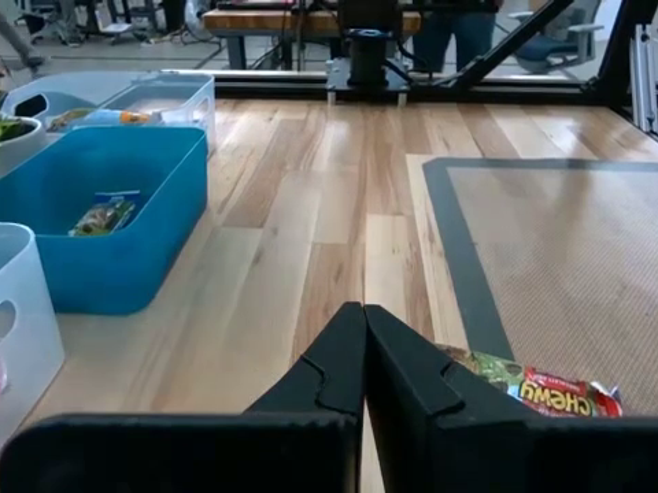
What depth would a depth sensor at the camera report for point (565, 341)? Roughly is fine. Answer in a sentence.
The image puts point (565, 341) at a depth of 284 millimetres.
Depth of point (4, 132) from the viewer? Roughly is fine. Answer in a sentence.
Relative to the camera, point (4, 132) sits at a depth of 378 millimetres.
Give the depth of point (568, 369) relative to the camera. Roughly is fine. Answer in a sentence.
Point (568, 369) has a depth from the camera of 266 millimetres.
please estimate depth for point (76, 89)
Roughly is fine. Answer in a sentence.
In this image, the depth of point (76, 89) is roughly 580 millimetres.
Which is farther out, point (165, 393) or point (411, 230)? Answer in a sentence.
Between point (165, 393) and point (411, 230), the more distant from the lens is point (411, 230).
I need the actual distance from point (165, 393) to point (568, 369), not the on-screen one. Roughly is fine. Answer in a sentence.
Point (165, 393) and point (568, 369) sit about 239 millimetres from each other.
